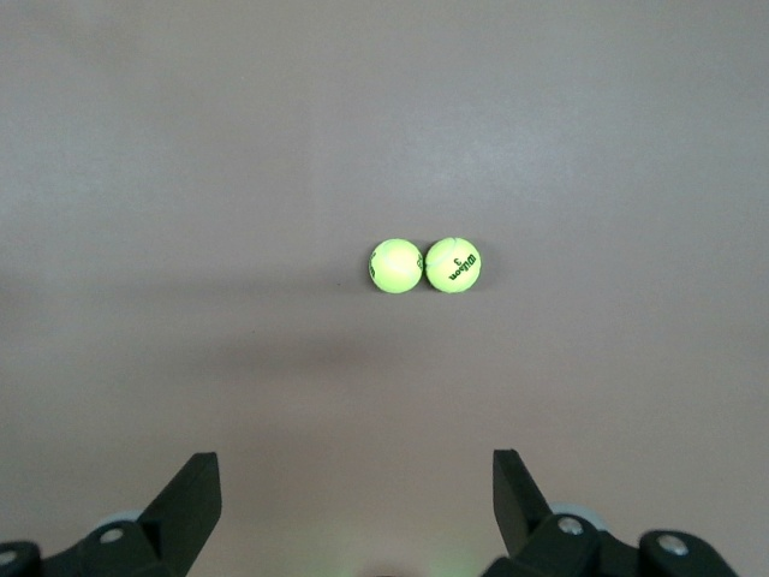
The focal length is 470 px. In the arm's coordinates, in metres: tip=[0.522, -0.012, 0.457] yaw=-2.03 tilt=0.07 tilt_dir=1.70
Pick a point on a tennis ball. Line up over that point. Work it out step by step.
Tennis ball: pixel (397, 259)
Spot straight below the gripper: (396, 286)
Error right in the image: about 0.002 m
Error up in the image: about 0.034 m
Image right, in the arm's axes = (cos(yaw), sin(yaw)) = (cos(-2.03), sin(-2.03)) = (-0.443, -0.896)
Image up, in the arm's axes = (-sin(yaw), cos(yaw)) = (0.896, -0.443)
Move = error right * image right + error up * image up = 0.002 * (-0.443, -0.896) + 0.034 * (0.896, -0.443) = (0.030, -0.017) m
New position = tip + move = (0.522, -0.012) + (0.030, -0.017) = (0.552, -0.029) m
Distance to move = sqrt(0.030^2 + (-0.017)^2) = 0.034 m
Lined up before moving (within 0.02 m)? 0.034 >= 0.02, so no
